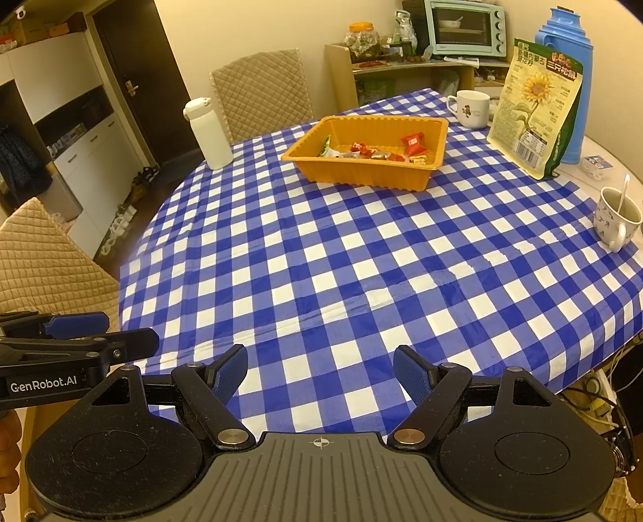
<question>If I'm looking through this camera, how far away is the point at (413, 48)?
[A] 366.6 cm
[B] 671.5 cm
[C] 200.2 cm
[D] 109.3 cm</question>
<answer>D</answer>
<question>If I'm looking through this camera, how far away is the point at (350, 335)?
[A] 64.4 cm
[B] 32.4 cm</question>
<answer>B</answer>
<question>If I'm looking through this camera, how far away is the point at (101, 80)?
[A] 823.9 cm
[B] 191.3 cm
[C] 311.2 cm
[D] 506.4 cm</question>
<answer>B</answer>
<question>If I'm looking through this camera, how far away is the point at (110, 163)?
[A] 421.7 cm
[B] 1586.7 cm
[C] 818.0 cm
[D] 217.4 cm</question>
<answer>D</answer>
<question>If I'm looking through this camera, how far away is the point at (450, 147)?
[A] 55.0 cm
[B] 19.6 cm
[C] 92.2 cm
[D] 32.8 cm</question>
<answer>A</answer>
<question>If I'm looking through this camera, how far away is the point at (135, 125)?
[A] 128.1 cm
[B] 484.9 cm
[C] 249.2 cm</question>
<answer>C</answer>
